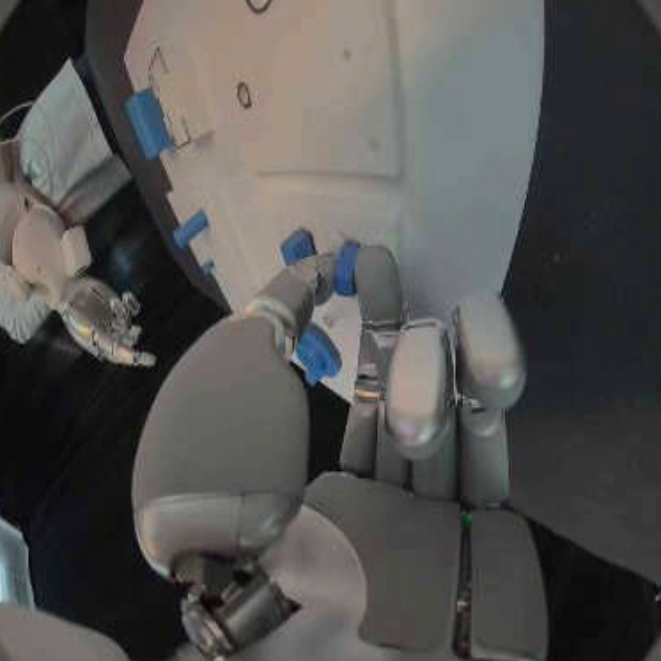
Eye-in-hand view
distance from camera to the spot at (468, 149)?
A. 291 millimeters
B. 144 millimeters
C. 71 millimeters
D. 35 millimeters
C. 71 millimeters
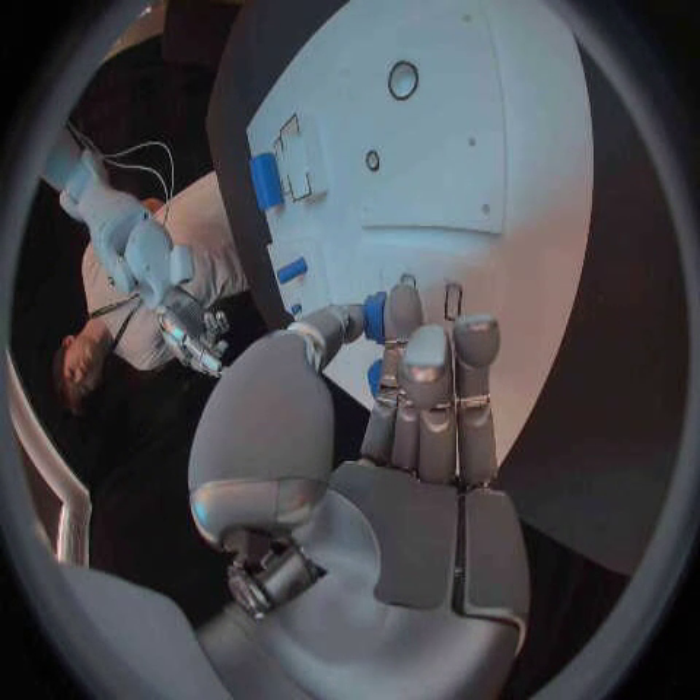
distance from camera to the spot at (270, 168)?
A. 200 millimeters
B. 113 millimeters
A. 200 millimeters
